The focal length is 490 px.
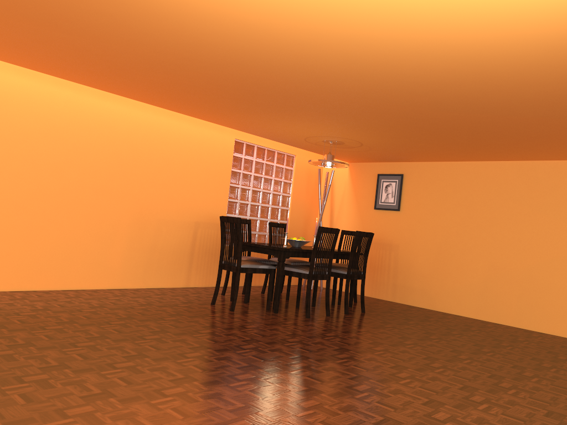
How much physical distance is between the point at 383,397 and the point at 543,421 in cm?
72

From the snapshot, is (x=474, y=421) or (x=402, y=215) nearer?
(x=474, y=421)

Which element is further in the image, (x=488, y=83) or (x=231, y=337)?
(x=231, y=337)

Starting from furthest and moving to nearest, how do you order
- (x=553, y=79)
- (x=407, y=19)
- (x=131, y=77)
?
(x=131, y=77), (x=553, y=79), (x=407, y=19)

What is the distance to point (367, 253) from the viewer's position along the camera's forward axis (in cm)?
489

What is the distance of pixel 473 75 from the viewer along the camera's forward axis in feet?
8.97

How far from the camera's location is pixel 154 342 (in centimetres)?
289

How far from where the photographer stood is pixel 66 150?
14.0ft

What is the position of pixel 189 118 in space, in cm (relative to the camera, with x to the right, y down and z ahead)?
(-99, -100, 519)

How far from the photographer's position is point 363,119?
4.06 m

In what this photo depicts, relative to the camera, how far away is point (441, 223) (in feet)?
18.5

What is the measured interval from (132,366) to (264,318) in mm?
1706

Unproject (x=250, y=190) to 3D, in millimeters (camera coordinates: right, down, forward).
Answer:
(-403, -270, 5910)

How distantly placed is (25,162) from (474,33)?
138 inches

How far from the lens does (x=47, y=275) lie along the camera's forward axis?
4210mm

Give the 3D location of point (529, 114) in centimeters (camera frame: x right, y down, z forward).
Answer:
(170, -67, 339)

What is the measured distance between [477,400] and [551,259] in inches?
116

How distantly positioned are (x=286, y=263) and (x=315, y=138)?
1.35 m

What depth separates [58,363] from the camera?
2.33m

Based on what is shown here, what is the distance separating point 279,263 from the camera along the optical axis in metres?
4.31

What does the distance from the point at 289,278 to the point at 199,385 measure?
9.72 feet

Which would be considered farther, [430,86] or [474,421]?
[430,86]

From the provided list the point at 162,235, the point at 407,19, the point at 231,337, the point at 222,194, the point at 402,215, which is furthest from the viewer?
the point at 402,215
